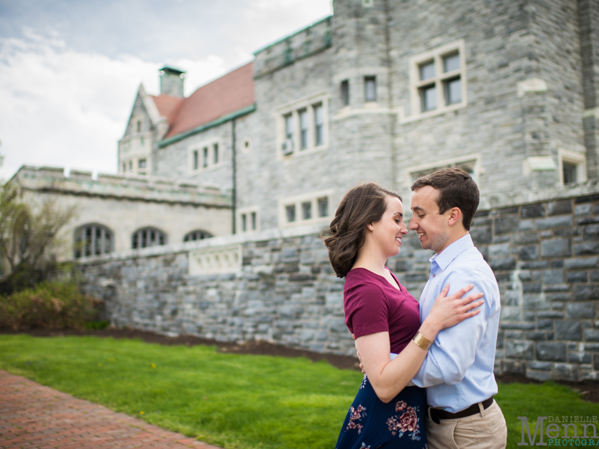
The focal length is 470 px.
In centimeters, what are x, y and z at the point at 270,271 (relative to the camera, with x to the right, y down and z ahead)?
(-61, 99, 1001)

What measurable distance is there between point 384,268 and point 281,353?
7.35 m

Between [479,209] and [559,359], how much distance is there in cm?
233

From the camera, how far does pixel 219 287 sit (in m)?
11.4

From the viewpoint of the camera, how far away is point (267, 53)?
61.0 ft

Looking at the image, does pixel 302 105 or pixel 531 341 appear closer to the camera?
pixel 531 341

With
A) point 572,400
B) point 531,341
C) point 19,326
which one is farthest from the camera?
point 19,326

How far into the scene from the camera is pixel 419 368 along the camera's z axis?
173 centimetres

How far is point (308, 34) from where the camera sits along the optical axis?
16872 mm

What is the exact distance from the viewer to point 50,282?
1558 cm

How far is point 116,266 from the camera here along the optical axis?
49.3 feet

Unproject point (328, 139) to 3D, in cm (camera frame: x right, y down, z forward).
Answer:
(99, -290, 1617)

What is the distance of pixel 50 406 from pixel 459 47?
40.9 feet

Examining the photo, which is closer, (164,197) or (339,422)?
(339,422)

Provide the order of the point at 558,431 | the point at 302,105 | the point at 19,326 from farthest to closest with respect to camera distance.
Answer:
the point at 302,105 → the point at 19,326 → the point at 558,431

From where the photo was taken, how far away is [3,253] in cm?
1667

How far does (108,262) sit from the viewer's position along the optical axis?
15.4m

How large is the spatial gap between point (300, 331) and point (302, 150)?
30.6ft

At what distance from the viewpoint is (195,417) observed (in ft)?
16.7

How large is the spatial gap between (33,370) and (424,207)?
297 inches

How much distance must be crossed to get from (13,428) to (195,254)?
24.9ft

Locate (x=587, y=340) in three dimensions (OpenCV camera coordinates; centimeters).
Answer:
(354, 142, 575)

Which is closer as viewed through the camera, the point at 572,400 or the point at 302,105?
the point at 572,400
